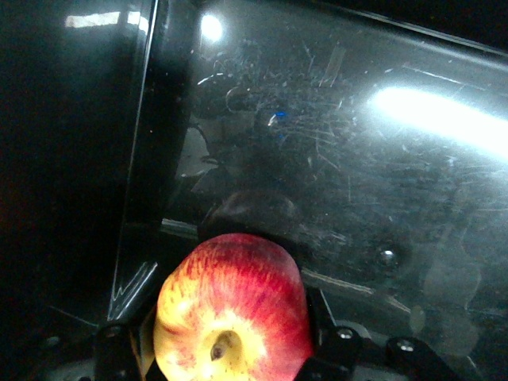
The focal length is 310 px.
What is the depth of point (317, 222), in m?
0.17
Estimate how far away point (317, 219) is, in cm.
16.7
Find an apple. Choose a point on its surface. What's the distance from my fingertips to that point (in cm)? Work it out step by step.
Where the fingertips would meet: at (237, 310), depth ≈ 16.4 cm
Apple: at (232, 317), depth ≈ 12.0 cm
Ahead = object depth - fingertip depth = 12.0 - 16.4 = -4.4 cm
Right of the fingertips ≈ 0.1 cm
Down from the fingertips ≈ -1.4 cm
Distance = √(ahead² + right² + down²) = √((-4.4)² + 0.1² + (-1.4)²) = 4.6 cm
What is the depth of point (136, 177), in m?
0.17
